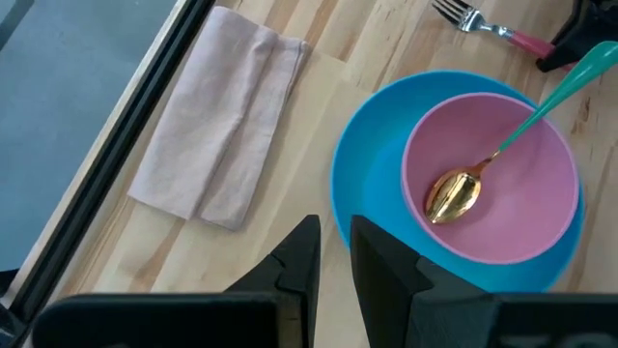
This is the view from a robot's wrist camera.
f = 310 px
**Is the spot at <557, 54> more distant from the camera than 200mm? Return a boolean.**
True

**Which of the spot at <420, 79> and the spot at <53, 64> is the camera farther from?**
The spot at <53, 64>.

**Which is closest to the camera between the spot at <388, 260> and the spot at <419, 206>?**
The spot at <388, 260>.

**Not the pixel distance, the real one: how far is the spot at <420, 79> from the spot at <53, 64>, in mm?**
About 1597mm.

